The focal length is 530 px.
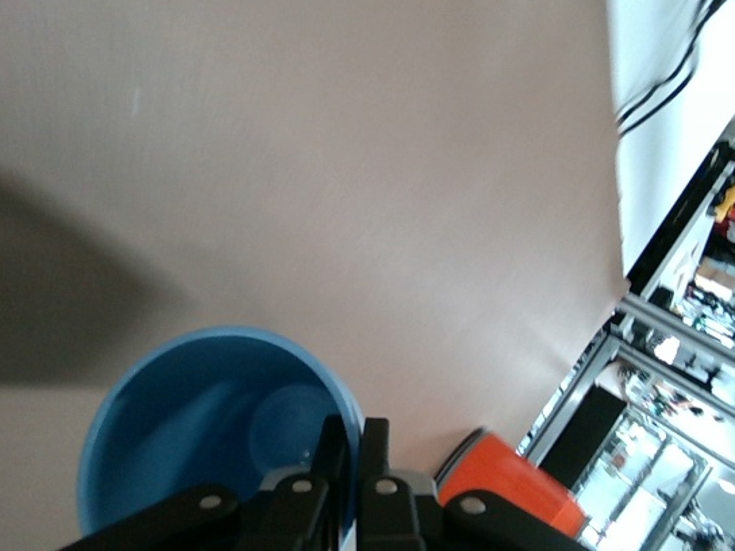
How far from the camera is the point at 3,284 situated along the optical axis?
19.4cm

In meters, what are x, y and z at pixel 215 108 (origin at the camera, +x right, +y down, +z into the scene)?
(-0.063, -0.070, 0.220)

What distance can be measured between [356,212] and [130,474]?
19.3 centimetres

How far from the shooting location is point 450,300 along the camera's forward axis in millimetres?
498

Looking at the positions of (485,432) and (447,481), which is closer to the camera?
(447,481)

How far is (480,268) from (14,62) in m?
0.416

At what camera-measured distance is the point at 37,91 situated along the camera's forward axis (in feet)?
0.563

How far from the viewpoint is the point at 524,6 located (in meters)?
0.344

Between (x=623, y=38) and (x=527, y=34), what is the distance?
19.5 cm

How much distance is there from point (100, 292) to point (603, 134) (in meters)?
0.551

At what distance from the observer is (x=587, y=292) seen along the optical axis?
0.942 metres

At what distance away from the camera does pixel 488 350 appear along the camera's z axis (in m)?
0.669

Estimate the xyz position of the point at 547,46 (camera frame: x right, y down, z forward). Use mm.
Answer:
(139, -177, 394)

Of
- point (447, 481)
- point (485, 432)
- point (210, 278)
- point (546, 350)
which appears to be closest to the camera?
point (210, 278)

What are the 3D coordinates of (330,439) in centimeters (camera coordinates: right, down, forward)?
(-1.0, 4.6, 14.8)

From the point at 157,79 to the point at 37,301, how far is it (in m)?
0.097

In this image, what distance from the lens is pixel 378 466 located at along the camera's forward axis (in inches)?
5.20

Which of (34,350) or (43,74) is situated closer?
(43,74)

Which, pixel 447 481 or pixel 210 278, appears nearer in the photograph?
pixel 210 278

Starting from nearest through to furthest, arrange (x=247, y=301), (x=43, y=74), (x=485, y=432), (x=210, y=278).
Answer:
1. (x=43, y=74)
2. (x=210, y=278)
3. (x=247, y=301)
4. (x=485, y=432)

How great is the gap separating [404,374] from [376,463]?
0.376 m

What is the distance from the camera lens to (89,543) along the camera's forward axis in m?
0.102

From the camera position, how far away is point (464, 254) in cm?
46.9
